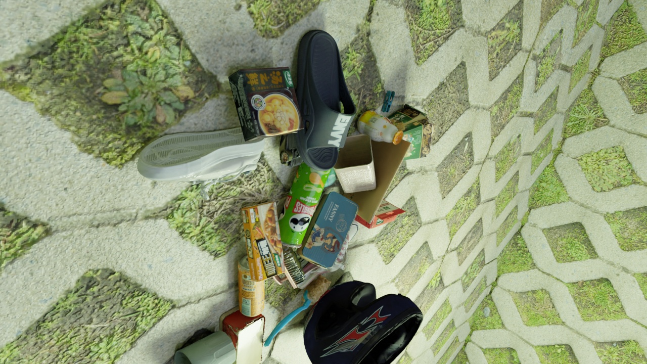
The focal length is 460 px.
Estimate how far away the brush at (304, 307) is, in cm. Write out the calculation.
Edges: (263, 344), (329, 281)
Real span parallel to the image plane ≈ 23.0 cm
Span in pixels = √((329 - 263)² + (344 - 281)²) = 91 px
Depth = focal length · real span / span in pixels = 460 · 23.0 / 91 = 116.3 cm
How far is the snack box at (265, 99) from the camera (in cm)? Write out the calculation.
Edges: (257, 68), (273, 135)
Real span parallel to the image plane ≈ 11.9 cm
Span in pixels = √((273 - 257)² + (135 - 68)²) = 69 px
Depth = focal length · real span / span in pixels = 460 · 11.9 / 69 = 79.3 cm
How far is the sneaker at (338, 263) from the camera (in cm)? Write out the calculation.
Edges: (286, 272), (358, 228)
Real span parallel to the image plane ≈ 21.5 cm
Span in pixels = √((358 - 286)² + (272 - 228)²) = 84 px
Depth = focal length · real span / span in pixels = 460 · 21.5 / 84 = 117.7 cm
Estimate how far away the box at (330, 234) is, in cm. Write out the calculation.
Edges: (344, 196), (313, 263)
Real span parallel to the image plane ≈ 17.5 cm
Span in pixels = √((344 - 313)² + (263 - 196)²) = 74 px
Depth = focal length · real span / span in pixels = 460 · 17.5 / 74 = 108.8 cm
